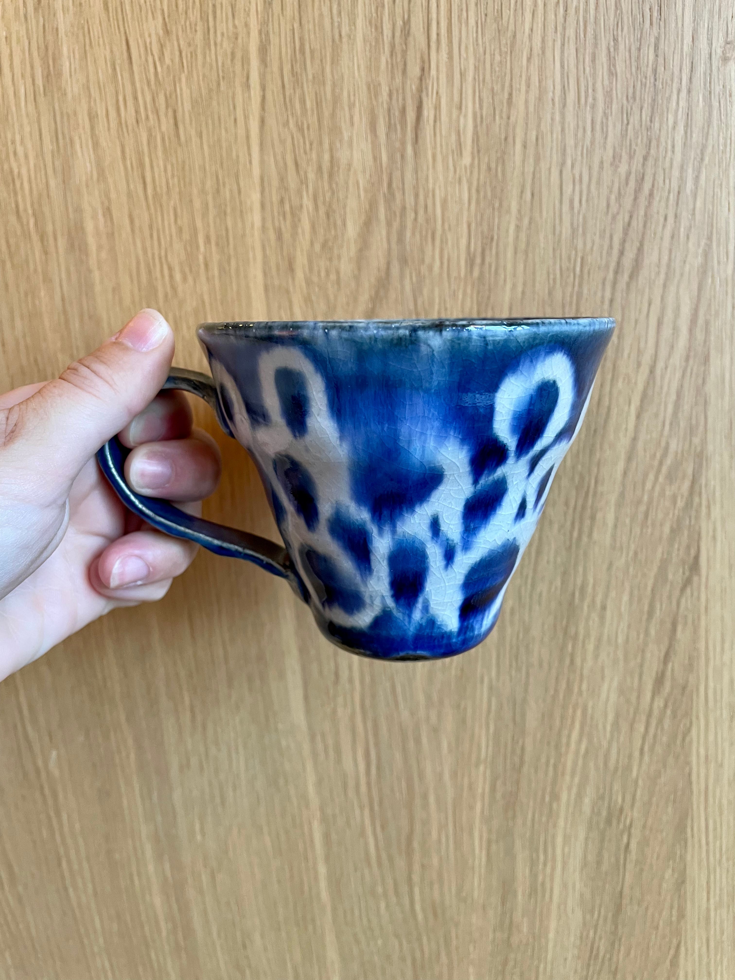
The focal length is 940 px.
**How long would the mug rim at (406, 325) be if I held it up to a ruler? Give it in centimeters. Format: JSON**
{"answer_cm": 9}

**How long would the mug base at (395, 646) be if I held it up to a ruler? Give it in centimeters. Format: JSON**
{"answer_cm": 4}

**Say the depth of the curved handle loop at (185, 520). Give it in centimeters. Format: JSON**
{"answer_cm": 26}

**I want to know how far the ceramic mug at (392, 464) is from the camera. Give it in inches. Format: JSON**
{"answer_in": 8}

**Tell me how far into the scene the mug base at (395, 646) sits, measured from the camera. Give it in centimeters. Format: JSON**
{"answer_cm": 24}

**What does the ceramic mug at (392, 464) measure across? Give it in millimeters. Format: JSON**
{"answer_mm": 105}

